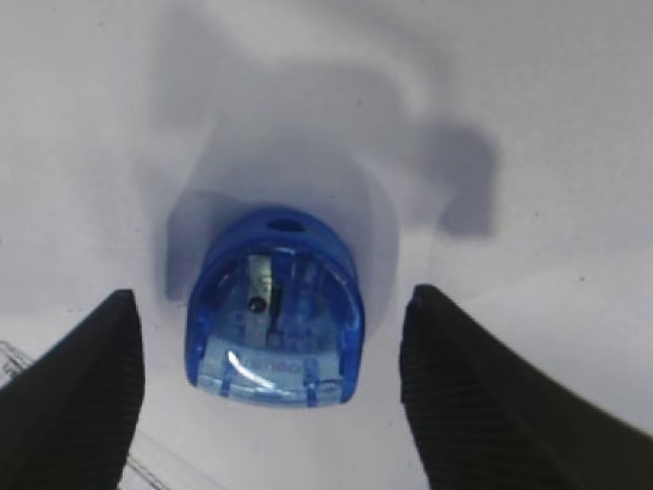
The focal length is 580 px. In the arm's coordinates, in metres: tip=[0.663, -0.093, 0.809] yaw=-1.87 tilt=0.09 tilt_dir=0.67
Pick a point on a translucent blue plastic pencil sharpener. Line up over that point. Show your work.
Translucent blue plastic pencil sharpener: at (274, 322)
Going straight down, the gripper lands at: (268, 303)
Error right in the image ≈ 0.001 m
Error up in the image ≈ -0.003 m
Image right, in the arm's axes = (cos(yaw), sin(yaw)) = (cos(-1.87), sin(-1.87)) = (-0.295, -0.956)
Image up, in the arm's axes = (-sin(yaw), cos(yaw)) = (0.956, -0.295)
Move = error right × image right + error up × image up = 0.001 × (-0.295, -0.956) + (-0.003) × (0.956, -0.295) = (-0.003, 0.000) m
New position = tip + move = (0.663, -0.093) + (-0.003, 0.000) = (0.660, -0.093) m
Length of the move = √((-0.003)² + 0.000²) = 0.003 m
Lined up already (within 0.02 m)? 0.003 < 0.02, so yes
